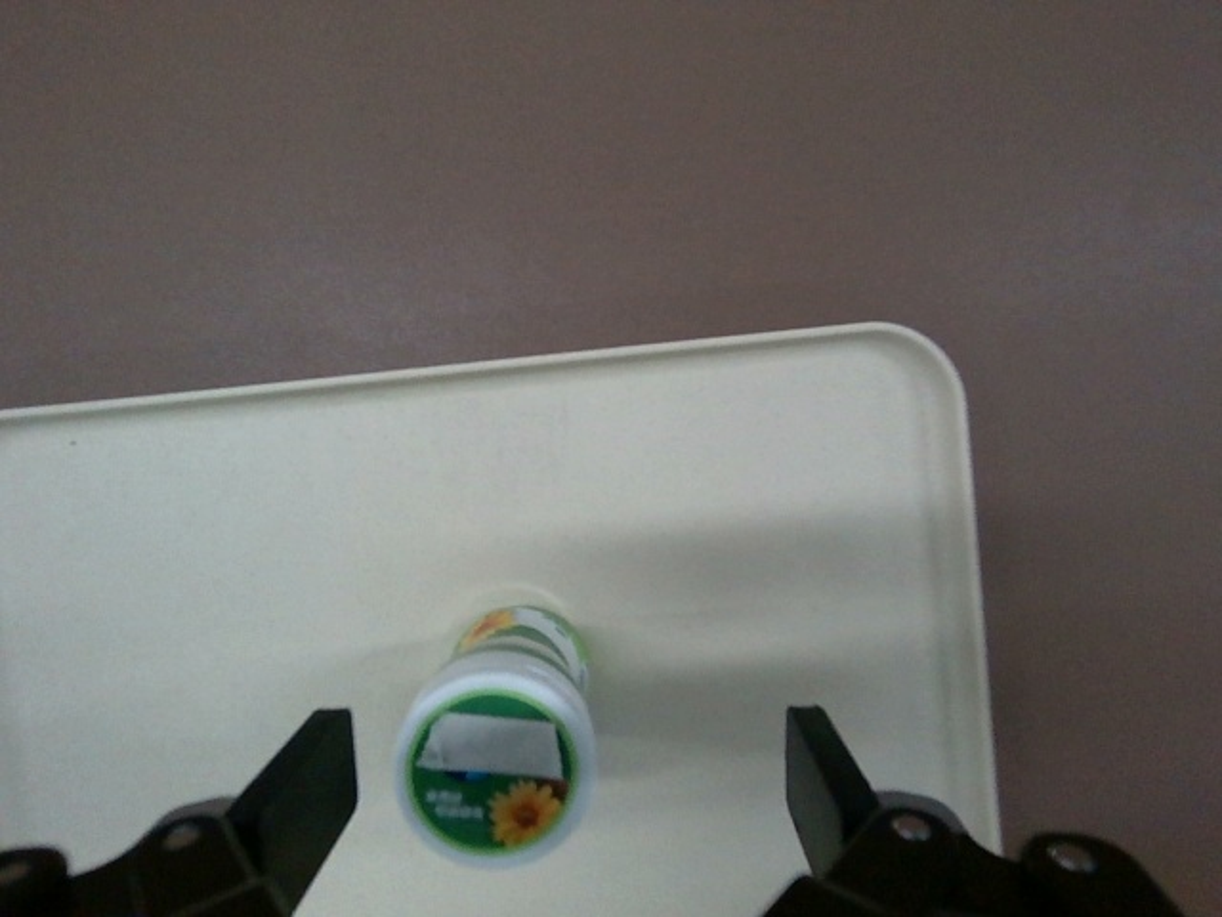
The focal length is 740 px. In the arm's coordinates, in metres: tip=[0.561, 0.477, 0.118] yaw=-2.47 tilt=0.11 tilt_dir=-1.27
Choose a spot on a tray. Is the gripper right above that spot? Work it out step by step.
Tray: pixel (231, 562)
Going straight down, the gripper lands at: (583, 592)
Gap right in the image ≈ -0.132 m
Gap up in the image ≈ 0.014 m
Image right, in the arm's axes = (cos(yaw), sin(yaw)) = (cos(-2.47), sin(-2.47)) = (-0.783, -0.622)
Image up, in the arm's axes = (-sin(yaw), cos(yaw)) = (0.622, -0.783)
Move = gap right * image right + gap up * image up = -0.132 * (-0.783, -0.622) + 0.014 * (0.622, -0.783) = (0.112, 0.071) m
Target = tip + move = (0.561, 0.477) + (0.112, 0.071) = (0.673, 0.548) m
Distance to move = sqrt(0.112^2 + 0.071^2) = 0.133 m
Lined up (within 0.02 m)? 0.133 >= 0.02, so no
